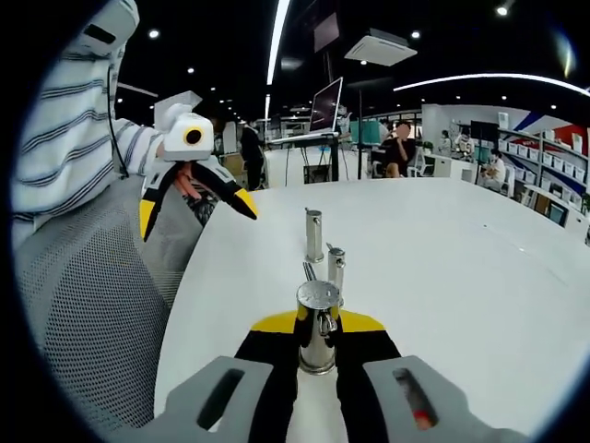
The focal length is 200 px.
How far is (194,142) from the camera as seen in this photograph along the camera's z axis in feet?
0.72

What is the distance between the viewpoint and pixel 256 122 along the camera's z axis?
14.583ft

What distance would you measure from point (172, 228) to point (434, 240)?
45.9 cm

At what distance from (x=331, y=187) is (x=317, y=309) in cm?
55.6

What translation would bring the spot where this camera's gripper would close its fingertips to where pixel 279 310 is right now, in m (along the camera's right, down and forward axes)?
(-0.031, 0.022, 0.054)

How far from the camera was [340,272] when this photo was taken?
0.16 metres

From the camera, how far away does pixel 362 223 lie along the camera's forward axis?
0.36 meters

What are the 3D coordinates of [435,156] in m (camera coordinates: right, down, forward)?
(2.301, -1.245, 2.806)

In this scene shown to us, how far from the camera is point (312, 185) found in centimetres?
64.7

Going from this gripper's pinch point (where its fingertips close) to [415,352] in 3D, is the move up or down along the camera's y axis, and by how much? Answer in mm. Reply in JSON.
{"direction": "down", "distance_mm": 44}

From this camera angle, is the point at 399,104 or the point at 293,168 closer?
the point at 293,168

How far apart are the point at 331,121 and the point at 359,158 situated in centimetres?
127.5

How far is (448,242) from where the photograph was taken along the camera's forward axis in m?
0.27

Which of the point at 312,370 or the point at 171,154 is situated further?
the point at 171,154

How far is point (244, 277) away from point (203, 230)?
0.713ft

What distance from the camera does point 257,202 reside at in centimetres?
50.2

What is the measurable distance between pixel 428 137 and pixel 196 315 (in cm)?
629.9

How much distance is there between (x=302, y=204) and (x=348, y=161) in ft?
6.20

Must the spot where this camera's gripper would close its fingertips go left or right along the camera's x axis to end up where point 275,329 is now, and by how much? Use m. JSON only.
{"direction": "left", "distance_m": 0.020}

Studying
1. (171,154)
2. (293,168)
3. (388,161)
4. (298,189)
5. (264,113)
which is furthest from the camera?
(264,113)

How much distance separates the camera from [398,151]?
219.3 centimetres

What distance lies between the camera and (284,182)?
2.11 m

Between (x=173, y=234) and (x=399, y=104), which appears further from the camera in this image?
(x=399, y=104)

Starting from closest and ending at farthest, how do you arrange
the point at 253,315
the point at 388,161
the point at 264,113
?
the point at 253,315 < the point at 388,161 < the point at 264,113

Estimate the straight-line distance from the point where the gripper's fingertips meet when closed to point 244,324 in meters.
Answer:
0.08

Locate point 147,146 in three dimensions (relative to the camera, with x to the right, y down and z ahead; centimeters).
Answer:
(-27.0, -13.4, 22.7)

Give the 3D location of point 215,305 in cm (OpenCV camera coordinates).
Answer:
(-9.9, 8.6, 18.1)
